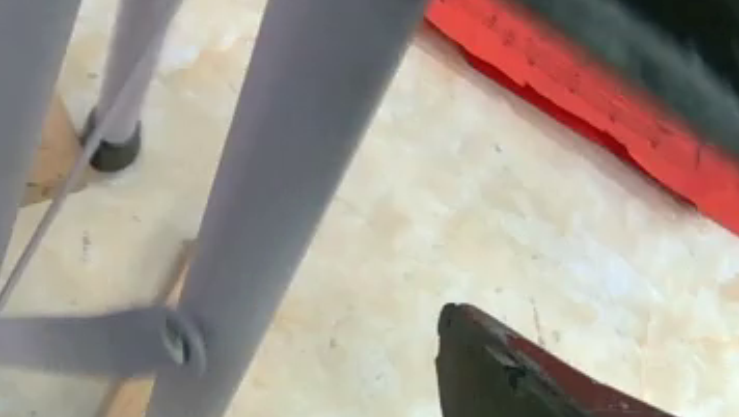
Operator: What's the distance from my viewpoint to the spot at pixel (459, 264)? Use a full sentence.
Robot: The distance from the camera to the spot at pixel (459, 264) comes out to 346mm.
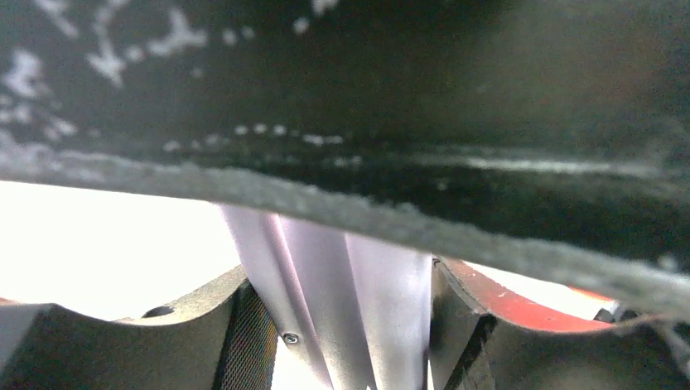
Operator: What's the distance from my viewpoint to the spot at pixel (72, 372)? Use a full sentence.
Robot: The distance from the camera to the spot at pixel (72, 372) comes out to 31mm.
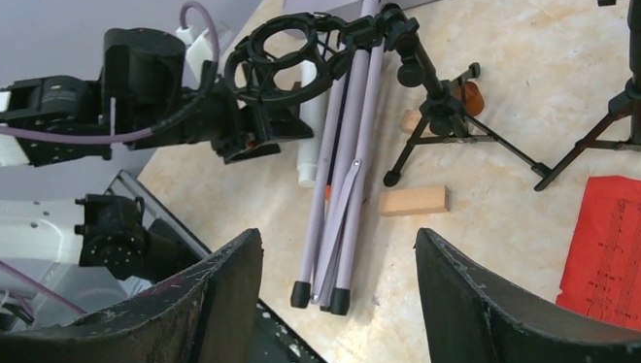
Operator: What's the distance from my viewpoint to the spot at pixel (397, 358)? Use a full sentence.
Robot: The distance from the camera to the spot at pixel (397, 358) comes out to 392mm.
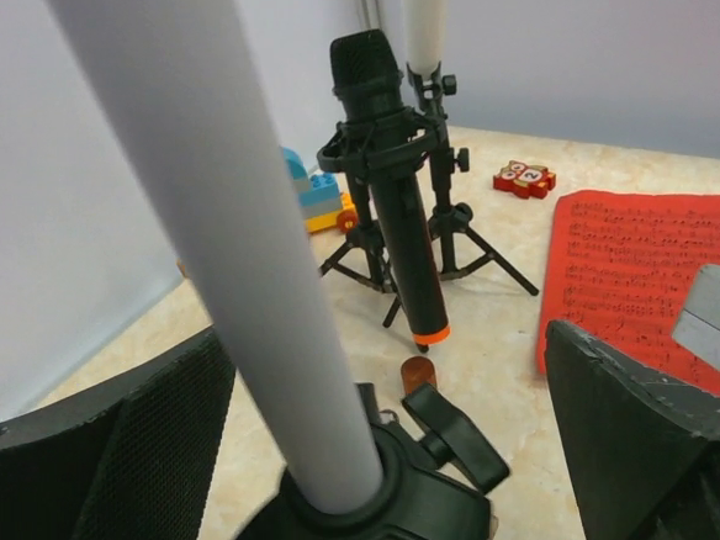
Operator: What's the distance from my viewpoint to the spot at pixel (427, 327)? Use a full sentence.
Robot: The distance from the camera to the spot at pixel (427, 327) comes out to 433mm.
